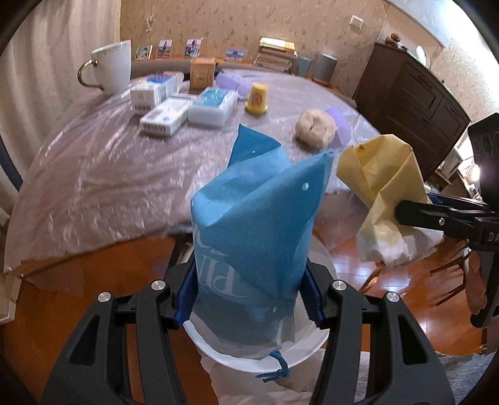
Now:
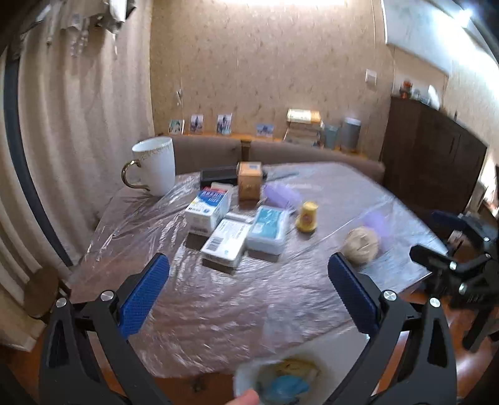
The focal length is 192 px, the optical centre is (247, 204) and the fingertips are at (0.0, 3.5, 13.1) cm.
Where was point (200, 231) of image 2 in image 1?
[144, 109]
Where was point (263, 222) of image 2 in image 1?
[207, 97]
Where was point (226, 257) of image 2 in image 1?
[163, 124]
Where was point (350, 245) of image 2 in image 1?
[300, 122]
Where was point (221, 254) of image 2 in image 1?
[159, 121]
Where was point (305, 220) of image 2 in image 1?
[255, 100]
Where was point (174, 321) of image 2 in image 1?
[99, 187]
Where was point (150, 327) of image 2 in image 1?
[76, 199]
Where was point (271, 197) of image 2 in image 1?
[222, 84]
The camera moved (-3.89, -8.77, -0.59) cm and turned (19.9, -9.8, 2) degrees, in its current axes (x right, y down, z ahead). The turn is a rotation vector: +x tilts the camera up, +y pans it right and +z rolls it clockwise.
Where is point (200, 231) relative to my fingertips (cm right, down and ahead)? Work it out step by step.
Same point in image 1: (144, 109)
Lens distortion: too large to triangulate
Estimated depth ~ 29.0 cm
Right of the camera ~ -7.3 cm
Down from the camera ~ 4.2 cm
From the fingertips = (right, down, depth) - fingertips = (-7.3, 4.2, 29.0) - (0.0, 3.5, 13.1) = (-7.3, 0.7, 15.9) cm
If I closed now, would that point be between the fingertips? no
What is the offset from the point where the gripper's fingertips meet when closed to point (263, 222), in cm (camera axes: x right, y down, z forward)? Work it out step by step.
Same point in image 1: (207, 97)
Lens distortion: too large to triangulate
Estimated depth ~ 29.0 cm
Right of the camera = (x - centre x) * depth / focal length = (263 - 247) * 29.0 / 192 = 2.4 cm
Down from the camera = (y - centre y) * depth / focal length = (222 - 204) * 29.0 / 192 = 2.7 cm
From the fingertips = (right, down, depth) - fingertips = (2.4, 2.7, 29.0) - (0.0, 3.5, 13.1) = (2.4, -0.8, 15.9) cm
If I closed now, would that point be between the fingertips? no
